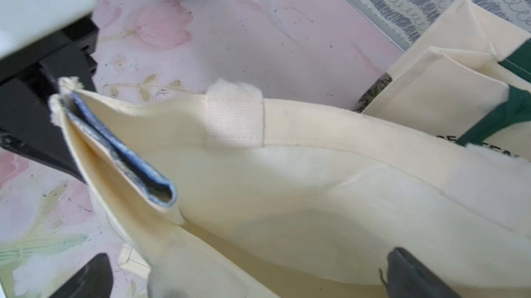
1. Planning a pinch grasp on the ribbed white fastener strip at (236, 118): how wide is it? Tell me briefly.
Looks like 1.4 inches.
